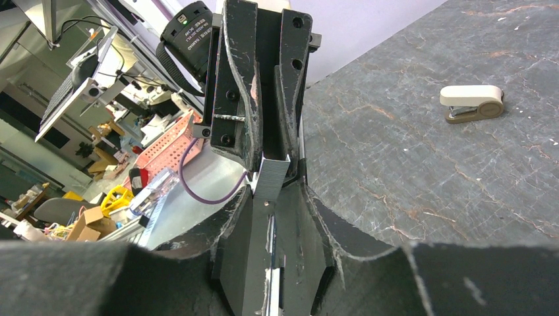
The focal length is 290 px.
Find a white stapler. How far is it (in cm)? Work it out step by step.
Pixel: (472, 101)
Opposite edges: (471, 85), (472, 119)
Size in pixels = √((472 − 471)² + (119 − 85)²) = 34 px
Physical size ≈ 4.3 cm
Distance = focal length × physical size ÷ size in pixels = 290 × 4.3 ÷ 34 = 36.7 cm
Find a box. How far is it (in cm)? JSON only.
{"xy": [93, 226], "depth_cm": 236.8}
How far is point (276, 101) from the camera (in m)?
0.159
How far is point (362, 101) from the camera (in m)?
0.546
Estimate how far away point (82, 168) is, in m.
4.824
